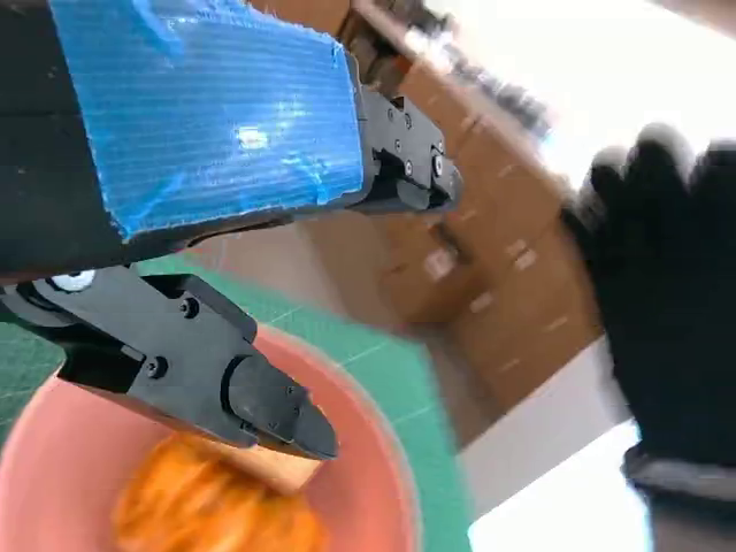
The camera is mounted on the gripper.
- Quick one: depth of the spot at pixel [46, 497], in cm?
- about 19 centimeters
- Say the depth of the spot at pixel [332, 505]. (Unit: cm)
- about 27 centimeters
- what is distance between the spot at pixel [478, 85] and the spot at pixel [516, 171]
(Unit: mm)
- about 735 millimeters
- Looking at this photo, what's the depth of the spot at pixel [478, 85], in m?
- about 2.38 meters
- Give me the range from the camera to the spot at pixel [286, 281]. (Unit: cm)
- about 178 centimeters
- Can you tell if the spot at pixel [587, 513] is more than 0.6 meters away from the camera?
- yes
